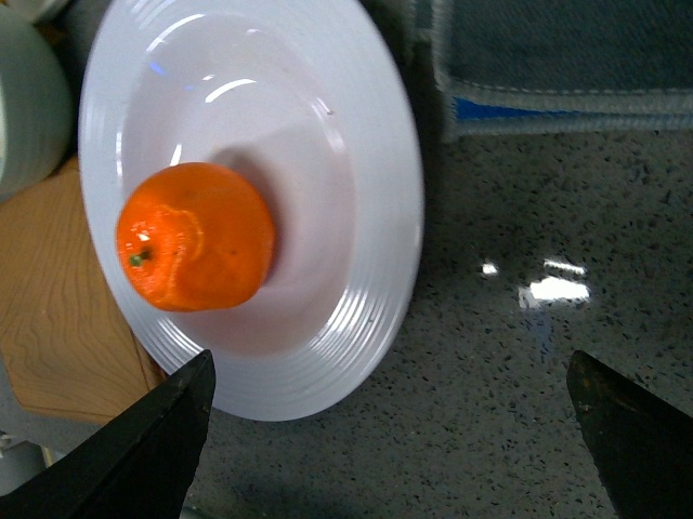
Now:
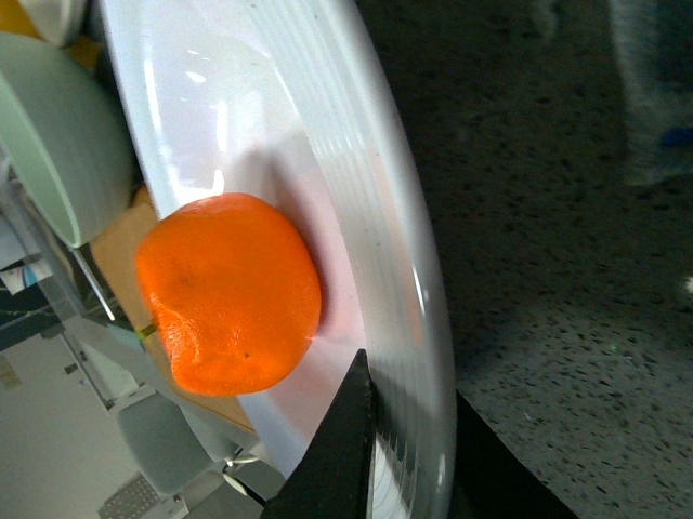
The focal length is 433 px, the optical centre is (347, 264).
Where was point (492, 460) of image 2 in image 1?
on the gripper
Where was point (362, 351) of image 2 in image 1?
on the gripper
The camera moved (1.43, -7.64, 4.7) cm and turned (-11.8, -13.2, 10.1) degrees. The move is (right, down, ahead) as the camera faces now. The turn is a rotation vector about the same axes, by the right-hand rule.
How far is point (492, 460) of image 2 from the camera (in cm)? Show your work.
Match in image 1: it moves with the camera, so can't triangulate
Depth ≈ 6.7 cm
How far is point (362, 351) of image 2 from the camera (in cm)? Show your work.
Match in image 1: it moves with the camera, so can't triangulate
Depth ≈ 10.2 cm
